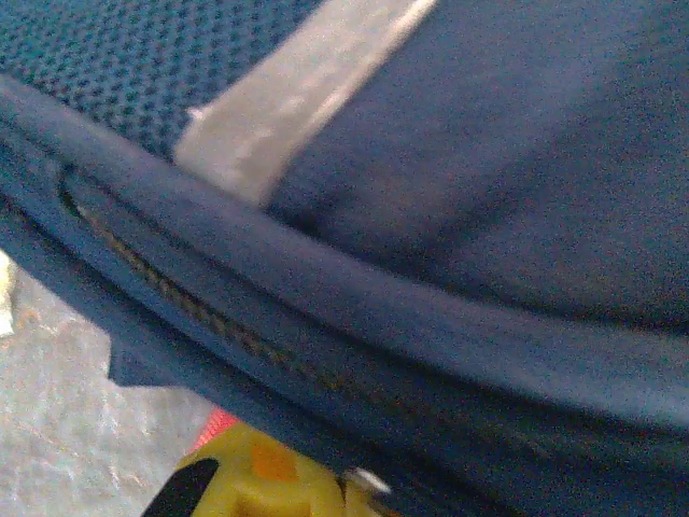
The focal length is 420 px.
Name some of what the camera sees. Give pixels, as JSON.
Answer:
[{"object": "student bag", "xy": [463, 183]}]

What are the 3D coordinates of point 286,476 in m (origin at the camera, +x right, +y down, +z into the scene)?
(-0.009, 0.032, 0.060)

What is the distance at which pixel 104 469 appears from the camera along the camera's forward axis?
218 millimetres

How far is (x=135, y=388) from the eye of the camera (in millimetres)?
221

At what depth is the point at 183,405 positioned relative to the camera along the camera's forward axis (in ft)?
0.687

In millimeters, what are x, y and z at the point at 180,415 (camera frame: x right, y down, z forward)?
(-84, 80, 209)

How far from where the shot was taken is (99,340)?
239 millimetres

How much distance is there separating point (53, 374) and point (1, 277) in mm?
83

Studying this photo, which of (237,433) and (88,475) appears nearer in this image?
(237,433)

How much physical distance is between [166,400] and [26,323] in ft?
0.412

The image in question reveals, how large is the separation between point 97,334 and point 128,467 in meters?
0.076

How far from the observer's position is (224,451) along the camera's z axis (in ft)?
0.215

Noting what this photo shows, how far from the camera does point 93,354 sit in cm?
23.8

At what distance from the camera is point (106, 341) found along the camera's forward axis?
23.7 centimetres

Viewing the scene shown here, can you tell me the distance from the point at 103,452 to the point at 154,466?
1.38 inches

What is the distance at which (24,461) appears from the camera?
24.0 cm

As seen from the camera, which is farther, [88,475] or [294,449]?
[88,475]

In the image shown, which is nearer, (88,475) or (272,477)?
(272,477)
